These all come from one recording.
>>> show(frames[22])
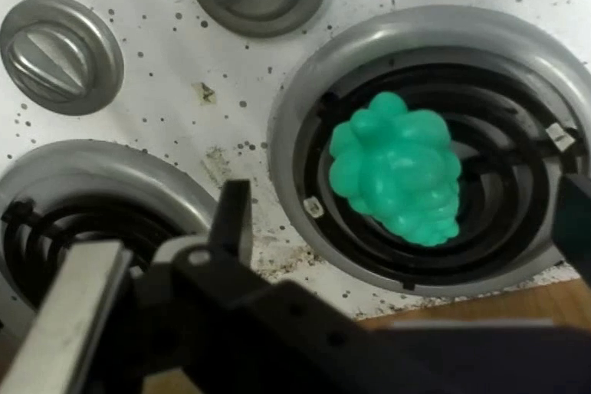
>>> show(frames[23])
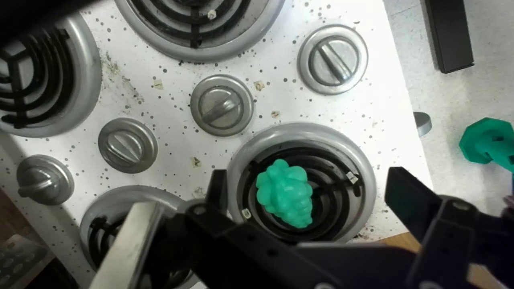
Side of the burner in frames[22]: right.
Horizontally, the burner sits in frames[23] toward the left.
